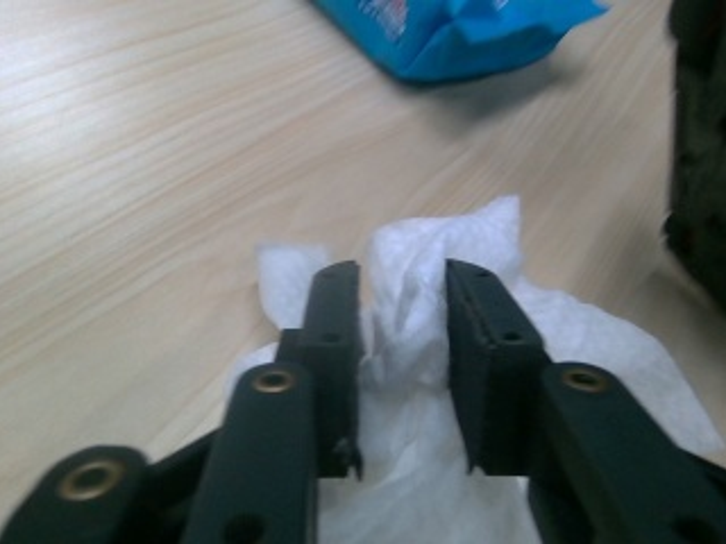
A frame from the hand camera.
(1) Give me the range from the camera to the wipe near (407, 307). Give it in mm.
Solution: 97 millimetres.
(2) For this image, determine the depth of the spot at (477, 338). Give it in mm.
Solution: Close to 79 millimetres.
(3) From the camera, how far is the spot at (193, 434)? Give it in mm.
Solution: Approximately 124 millimetres.
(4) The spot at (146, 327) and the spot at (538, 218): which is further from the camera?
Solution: The spot at (538, 218), I'd say.
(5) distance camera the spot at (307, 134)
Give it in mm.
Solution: Estimated at 201 millimetres.
